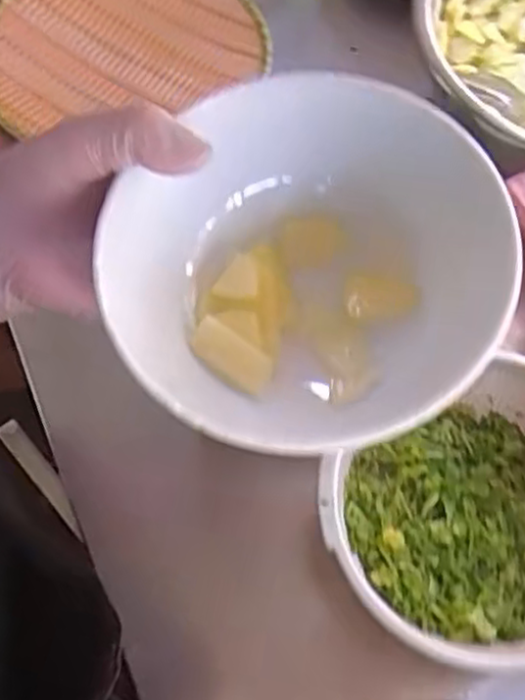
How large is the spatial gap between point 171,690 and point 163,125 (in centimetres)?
52.0

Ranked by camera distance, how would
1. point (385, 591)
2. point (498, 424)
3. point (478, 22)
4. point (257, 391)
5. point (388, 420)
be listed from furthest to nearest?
point (478, 22)
point (498, 424)
point (385, 591)
point (257, 391)
point (388, 420)

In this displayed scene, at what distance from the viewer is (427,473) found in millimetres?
484

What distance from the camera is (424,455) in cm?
48.7

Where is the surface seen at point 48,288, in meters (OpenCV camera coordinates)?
(-0.088, -0.025, 0.317)

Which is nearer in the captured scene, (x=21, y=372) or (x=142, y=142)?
(x=142, y=142)

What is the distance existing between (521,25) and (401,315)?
480mm

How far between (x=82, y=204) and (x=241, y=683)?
1.540 feet

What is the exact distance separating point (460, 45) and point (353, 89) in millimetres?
426

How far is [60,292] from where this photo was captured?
317 millimetres

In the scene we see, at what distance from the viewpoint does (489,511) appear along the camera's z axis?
0.481 m

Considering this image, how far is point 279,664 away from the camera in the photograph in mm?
609

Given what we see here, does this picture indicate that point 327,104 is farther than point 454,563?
No

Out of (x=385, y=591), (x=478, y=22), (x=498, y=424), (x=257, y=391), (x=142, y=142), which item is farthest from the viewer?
(x=478, y=22)

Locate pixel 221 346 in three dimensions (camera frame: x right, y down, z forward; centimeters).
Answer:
(-1.6, -0.1, 29.4)

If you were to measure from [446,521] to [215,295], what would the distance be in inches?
10.07

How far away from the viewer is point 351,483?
481 mm

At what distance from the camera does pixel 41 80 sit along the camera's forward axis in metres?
0.645

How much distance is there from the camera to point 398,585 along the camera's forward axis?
450mm

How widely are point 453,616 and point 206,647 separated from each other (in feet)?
0.854

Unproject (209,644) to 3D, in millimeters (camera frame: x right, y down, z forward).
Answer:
(-44, 247, 626)

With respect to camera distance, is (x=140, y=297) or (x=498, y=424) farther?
(x=498, y=424)

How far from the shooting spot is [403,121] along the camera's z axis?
0.286 m
